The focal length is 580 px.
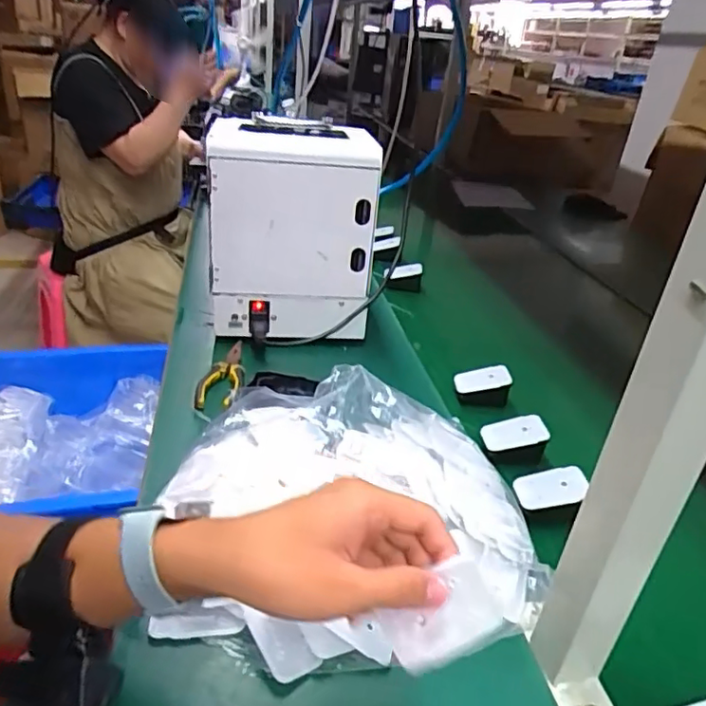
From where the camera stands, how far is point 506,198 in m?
1.683

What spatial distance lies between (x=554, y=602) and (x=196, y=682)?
271mm

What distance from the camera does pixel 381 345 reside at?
2.770 ft

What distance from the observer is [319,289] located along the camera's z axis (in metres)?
0.812

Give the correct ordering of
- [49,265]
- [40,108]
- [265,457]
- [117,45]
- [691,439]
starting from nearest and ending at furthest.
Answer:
[691,439] < [265,457] < [117,45] < [49,265] < [40,108]

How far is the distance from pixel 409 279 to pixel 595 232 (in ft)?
2.257

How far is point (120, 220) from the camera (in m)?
1.528

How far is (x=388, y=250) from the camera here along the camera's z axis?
1.180 meters

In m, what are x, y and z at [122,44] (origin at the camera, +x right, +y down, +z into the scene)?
(-0.568, -0.763, 1.440)

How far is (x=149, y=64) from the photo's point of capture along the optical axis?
1.474m

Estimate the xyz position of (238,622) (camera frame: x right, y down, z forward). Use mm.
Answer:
(-85, 200, 434)

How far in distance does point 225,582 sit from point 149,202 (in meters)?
1.399

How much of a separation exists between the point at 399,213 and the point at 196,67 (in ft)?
2.363

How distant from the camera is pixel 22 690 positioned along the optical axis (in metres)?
0.344

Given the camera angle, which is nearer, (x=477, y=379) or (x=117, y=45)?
(x=477, y=379)

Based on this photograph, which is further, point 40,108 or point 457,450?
point 40,108

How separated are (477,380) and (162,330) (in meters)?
1.019

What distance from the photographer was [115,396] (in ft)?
2.932

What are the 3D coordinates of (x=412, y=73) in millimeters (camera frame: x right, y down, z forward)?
(259, -1221, 2546)

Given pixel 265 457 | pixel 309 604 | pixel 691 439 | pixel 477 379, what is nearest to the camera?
pixel 309 604

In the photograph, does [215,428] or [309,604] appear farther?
[215,428]

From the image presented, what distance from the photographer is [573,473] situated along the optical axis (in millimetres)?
579

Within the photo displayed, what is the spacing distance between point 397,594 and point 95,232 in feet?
4.833
